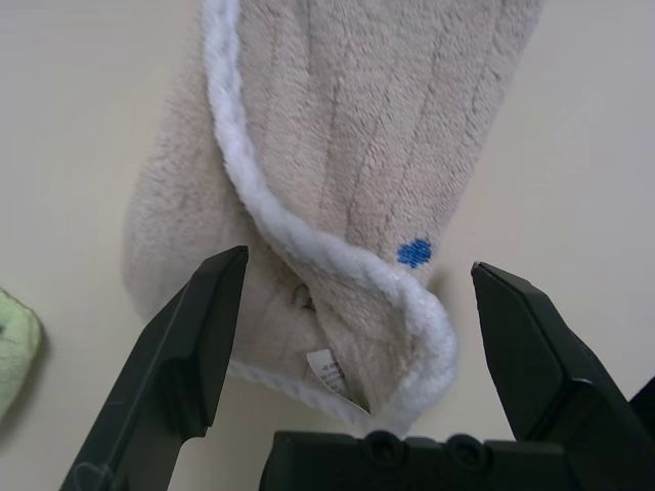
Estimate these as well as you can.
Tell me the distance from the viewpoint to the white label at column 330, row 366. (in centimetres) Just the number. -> 17.0
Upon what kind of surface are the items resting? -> A plain, pale, smooth surface.
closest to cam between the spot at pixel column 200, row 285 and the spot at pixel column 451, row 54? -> spot at pixel column 200, row 285
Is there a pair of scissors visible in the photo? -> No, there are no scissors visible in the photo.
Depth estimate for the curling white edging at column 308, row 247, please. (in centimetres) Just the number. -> 14.9
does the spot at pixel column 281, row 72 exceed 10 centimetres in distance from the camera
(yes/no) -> yes
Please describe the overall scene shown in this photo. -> A beige, ribbed cloth with thick white edging lies partly folded, showing a small blue mark and a white label. The black jaws of a gripper extend into view from the bottom of the photo. Part of a light green item is visible at the left edge.
